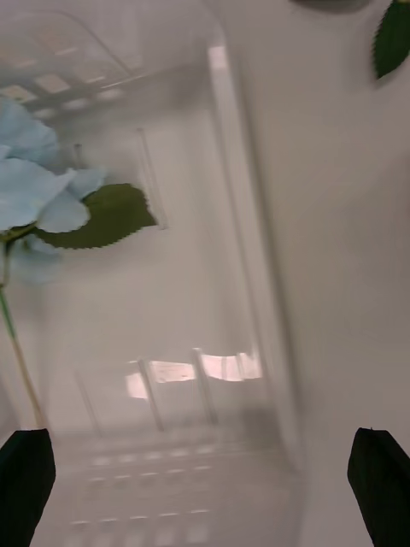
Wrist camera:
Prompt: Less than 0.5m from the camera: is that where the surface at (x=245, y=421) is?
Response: Yes.

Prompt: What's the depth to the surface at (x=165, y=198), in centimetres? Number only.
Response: 25.0

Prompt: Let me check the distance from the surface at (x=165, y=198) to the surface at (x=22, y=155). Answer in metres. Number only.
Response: 0.096

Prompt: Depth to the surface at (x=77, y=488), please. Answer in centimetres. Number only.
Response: 30.2

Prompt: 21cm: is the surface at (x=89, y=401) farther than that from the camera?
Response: Yes.

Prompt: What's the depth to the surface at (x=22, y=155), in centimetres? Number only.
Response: 19.6

